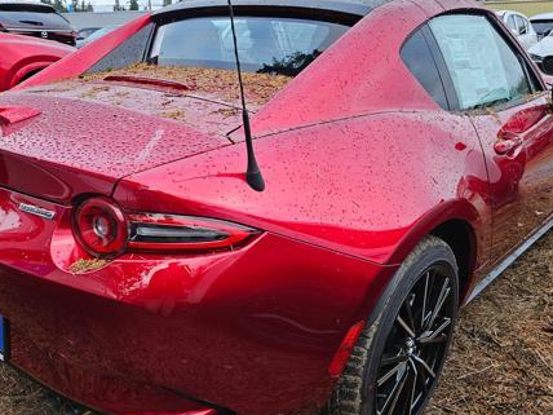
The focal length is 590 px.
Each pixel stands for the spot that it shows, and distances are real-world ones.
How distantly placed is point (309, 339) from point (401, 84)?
92 centimetres

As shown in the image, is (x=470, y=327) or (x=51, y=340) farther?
(x=470, y=327)

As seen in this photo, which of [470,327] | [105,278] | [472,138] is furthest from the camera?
[470,327]

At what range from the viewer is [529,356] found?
249 centimetres

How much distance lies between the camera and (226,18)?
236 centimetres

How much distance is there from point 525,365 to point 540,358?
0.33 feet

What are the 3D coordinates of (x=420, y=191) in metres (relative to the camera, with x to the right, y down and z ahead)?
(0.41, -0.04, 1.72)

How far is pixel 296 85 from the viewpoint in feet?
5.71

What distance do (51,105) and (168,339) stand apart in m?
0.86

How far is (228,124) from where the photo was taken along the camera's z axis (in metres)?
1.57

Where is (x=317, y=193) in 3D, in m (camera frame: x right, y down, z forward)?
(0.10, -0.03, 1.48)

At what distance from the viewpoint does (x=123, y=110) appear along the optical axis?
1665 mm

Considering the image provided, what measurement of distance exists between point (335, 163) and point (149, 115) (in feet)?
1.71

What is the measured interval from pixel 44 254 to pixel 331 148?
0.77m

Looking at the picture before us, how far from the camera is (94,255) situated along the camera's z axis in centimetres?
136

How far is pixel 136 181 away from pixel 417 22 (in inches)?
50.5

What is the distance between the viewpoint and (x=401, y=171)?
1700 mm

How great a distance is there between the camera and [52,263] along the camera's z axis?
1.36 meters

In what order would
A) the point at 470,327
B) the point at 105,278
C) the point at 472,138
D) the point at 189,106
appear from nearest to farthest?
the point at 105,278
the point at 189,106
the point at 472,138
the point at 470,327

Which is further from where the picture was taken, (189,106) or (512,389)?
(512,389)

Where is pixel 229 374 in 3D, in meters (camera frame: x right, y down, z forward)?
(-0.11, 0.39, 1.39)

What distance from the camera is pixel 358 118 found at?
174cm

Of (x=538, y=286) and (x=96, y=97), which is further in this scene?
(x=538, y=286)
